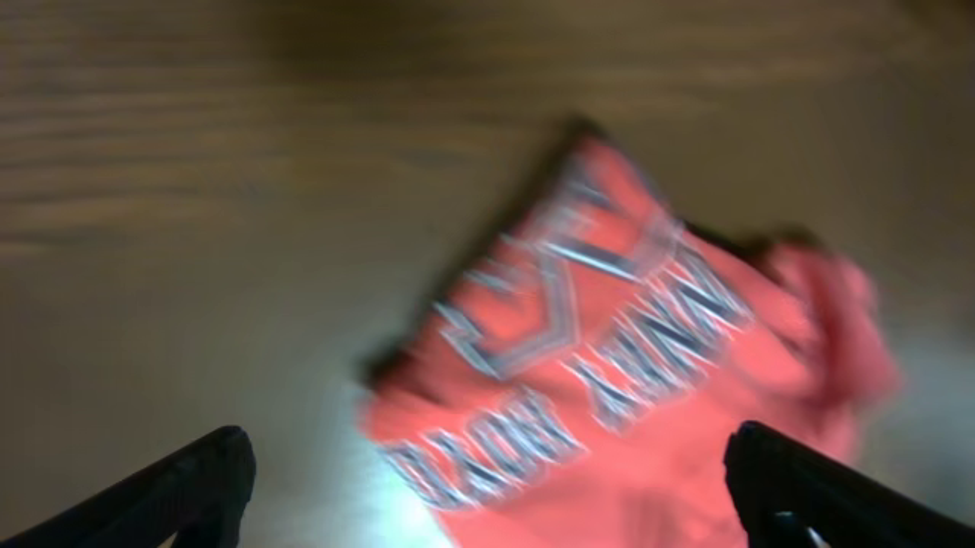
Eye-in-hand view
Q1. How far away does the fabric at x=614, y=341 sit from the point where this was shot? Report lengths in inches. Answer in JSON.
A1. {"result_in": 10.9}

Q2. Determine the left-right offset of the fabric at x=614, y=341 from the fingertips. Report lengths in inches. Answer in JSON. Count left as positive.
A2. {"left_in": -2.7}

